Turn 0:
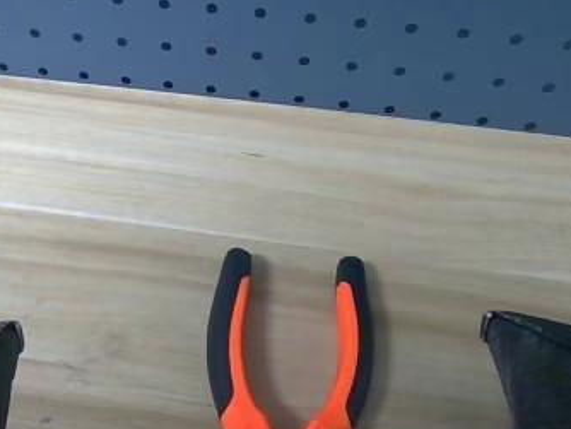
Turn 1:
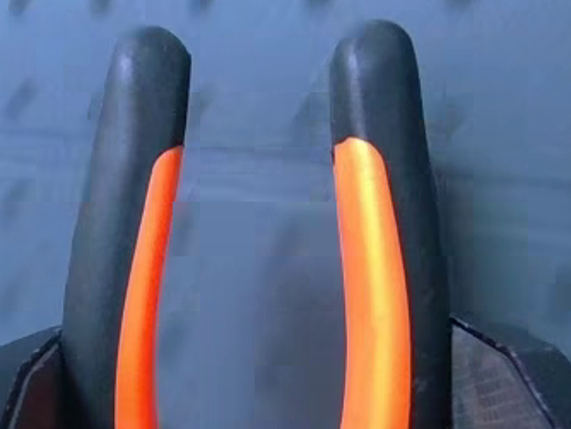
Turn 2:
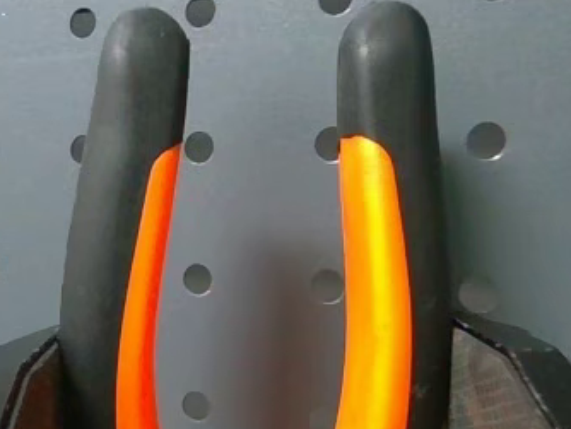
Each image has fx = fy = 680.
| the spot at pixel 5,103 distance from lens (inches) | 5.6 |
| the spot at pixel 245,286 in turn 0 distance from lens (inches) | 10.8 |
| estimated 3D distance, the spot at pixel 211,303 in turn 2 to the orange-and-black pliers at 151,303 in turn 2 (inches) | 1.9 |
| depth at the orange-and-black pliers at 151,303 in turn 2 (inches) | 3.3 |
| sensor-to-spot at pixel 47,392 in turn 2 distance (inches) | 2.9 |
